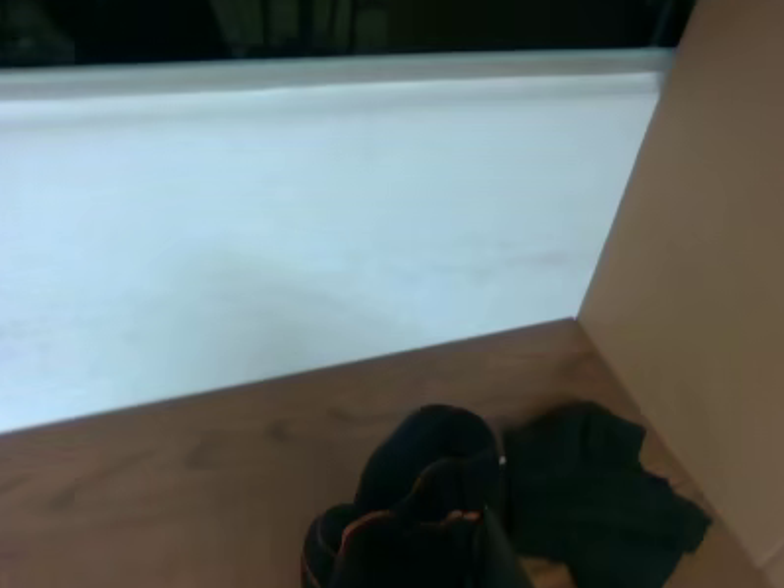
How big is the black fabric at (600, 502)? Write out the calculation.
True span ~ 21.0 cm
Edge pixels: (506, 446), (683, 552)
Span in the image = sqrt((683 - 506)**2 + (552 - 446)**2) = 206 px
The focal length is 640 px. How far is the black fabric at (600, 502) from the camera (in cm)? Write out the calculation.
Depth = focal length * true span / span in the image = 640 * 21.0 / 206 = 65.2 cm
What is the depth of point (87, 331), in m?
0.646
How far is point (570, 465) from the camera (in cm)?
69.2
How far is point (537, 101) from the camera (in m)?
0.663
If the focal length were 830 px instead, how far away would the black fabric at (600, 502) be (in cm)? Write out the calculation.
Depth = focal length * true span / span in the image = 830 * 21.0 / 206 = 84.6 cm
